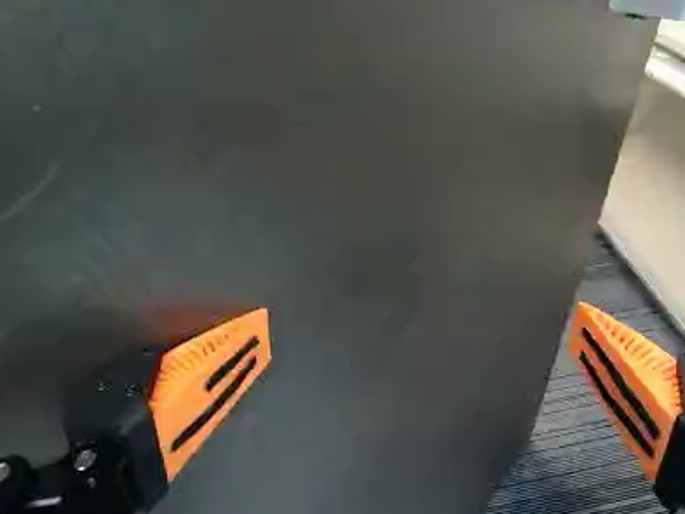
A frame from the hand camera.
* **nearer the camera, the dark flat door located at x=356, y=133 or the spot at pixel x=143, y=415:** The spot at pixel x=143, y=415.
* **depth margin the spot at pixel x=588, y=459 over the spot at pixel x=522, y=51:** 27 in.
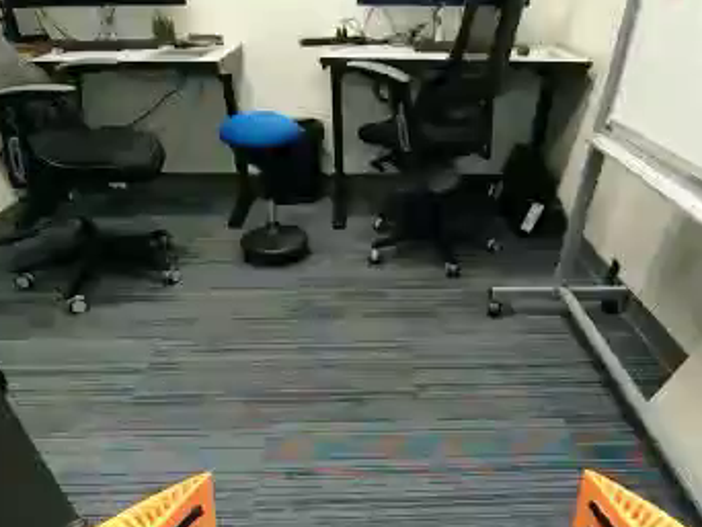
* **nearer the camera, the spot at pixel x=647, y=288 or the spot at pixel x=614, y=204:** The spot at pixel x=647, y=288.
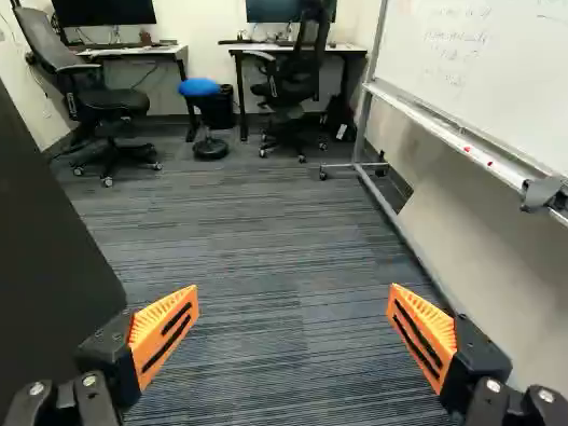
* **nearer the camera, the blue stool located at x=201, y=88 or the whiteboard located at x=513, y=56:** The whiteboard.
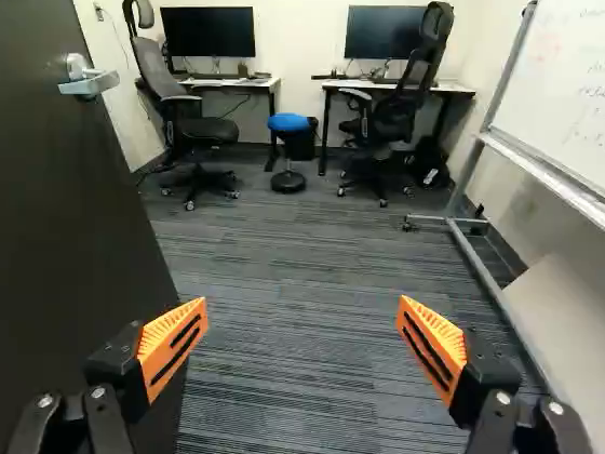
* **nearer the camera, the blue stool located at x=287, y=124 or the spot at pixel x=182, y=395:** The spot at pixel x=182, y=395.
